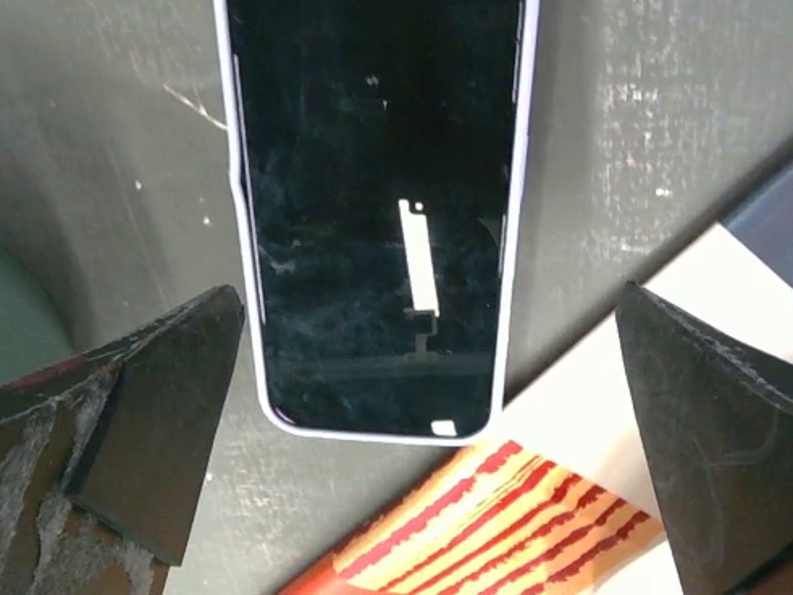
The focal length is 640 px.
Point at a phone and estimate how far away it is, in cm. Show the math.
Pixel: (373, 175)
Opposite edges: (227, 172), (523, 187)
Apparent size = √((523 - 227)² + (187 - 172)²) = 296 px
Actual size ≈ 7.7 cm
Depth = focal length · actual size / apparent size = 640 · 7.7 / 296 = 16.6 cm
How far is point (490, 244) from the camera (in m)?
0.17
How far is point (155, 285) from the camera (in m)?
0.19
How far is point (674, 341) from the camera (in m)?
0.11
